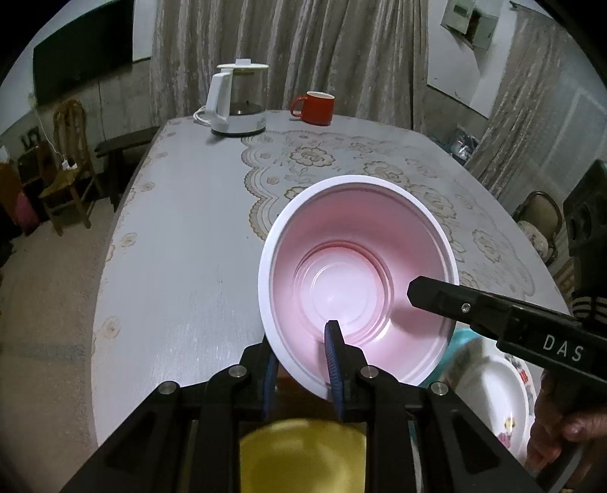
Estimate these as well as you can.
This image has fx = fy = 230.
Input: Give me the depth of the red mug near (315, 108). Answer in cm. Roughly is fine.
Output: 52 centimeters.
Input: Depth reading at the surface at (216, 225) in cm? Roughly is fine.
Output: 28 centimeters.
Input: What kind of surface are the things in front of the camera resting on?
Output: They are on a light-coloured table decorated with a floral pattern.
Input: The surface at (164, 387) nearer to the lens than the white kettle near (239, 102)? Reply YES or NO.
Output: YES.
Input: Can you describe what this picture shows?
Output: A black gripper is at a pink bowl with a white rim above a pale floral table, with a yellow bowl and other dishes nearby, a white kettle and a red mug at the far end, and curtains behind.
